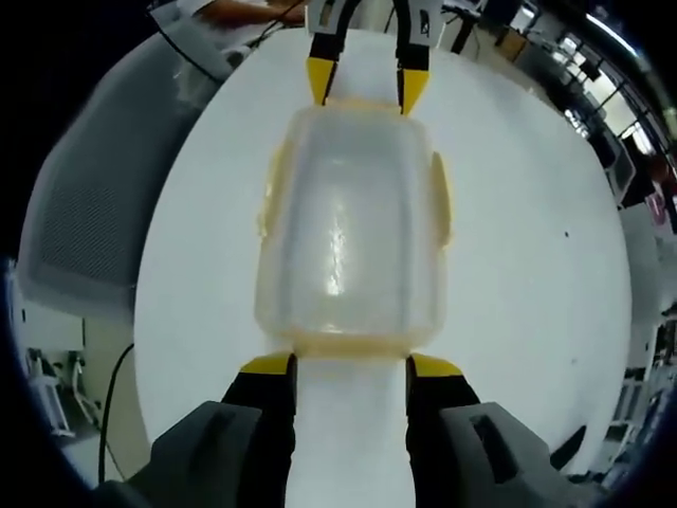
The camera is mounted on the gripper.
The container seen at (x=347, y=233) is how far from the camera? I need it in meters. Roughly is fine. Return JSON.
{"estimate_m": 0.20}
At what distance from the camera does point (x=184, y=404) appear? I need it in meters. Roughly is fine. Return JSON.
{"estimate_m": 0.14}
What is the Euclidean distance between point (x=465, y=311) and the container seen at (x=347, y=233)? I need it in meters. Roughly is fine. Return JSON.
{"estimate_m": 0.13}
Depth estimate for point (x=465, y=311), please. I need it in meters. Roughly is fine. Return JSON.
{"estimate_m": 0.19}
At what distance from the camera does point (x=266, y=331) appear? I need it in meters. Roughly is fine. Return JSON.
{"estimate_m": 0.17}
